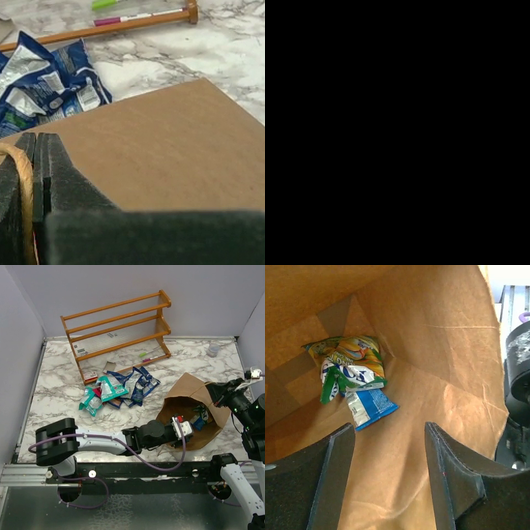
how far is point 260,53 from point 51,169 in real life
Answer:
Approximately 51.6 centimeters
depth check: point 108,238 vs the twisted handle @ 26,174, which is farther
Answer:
The twisted handle @ 26,174
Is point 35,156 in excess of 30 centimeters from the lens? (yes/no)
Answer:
No
